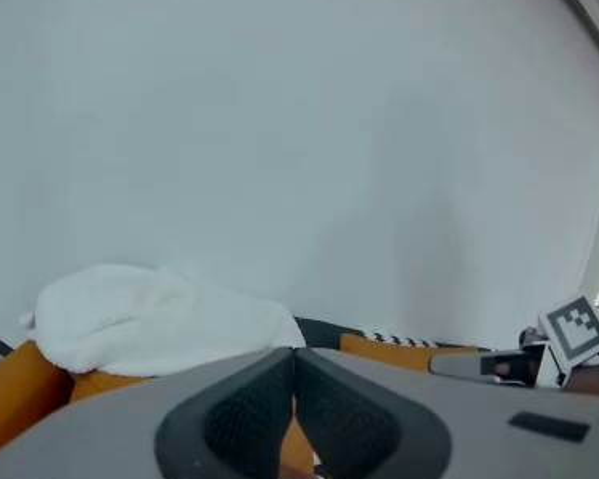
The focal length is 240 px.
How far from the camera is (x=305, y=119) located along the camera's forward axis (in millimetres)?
579

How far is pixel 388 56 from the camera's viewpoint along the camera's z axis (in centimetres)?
57.9

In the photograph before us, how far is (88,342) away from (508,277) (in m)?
1.312

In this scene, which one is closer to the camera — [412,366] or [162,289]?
[162,289]

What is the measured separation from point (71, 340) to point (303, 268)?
21.61 inches

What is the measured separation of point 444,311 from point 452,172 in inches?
18.53

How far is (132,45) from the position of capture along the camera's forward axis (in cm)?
45.8

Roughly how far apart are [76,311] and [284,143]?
1.969 feet

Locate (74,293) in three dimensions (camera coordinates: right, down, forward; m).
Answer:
(-0.469, 0.118, 0.385)

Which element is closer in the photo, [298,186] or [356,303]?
[298,186]

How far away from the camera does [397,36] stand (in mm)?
569

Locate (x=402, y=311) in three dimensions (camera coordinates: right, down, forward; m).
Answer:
(0.333, 0.232, 0.736)

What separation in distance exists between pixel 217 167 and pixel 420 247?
625mm

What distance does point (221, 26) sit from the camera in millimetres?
493

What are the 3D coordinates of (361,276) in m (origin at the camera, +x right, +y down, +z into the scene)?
(0.178, 0.106, 0.684)

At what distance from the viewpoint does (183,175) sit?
0.553m

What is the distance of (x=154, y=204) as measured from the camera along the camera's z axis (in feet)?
1.814

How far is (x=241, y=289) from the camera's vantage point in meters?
0.625

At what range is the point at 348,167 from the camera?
0.620 metres

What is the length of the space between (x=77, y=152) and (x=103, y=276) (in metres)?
0.359

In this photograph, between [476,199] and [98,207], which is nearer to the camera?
[98,207]
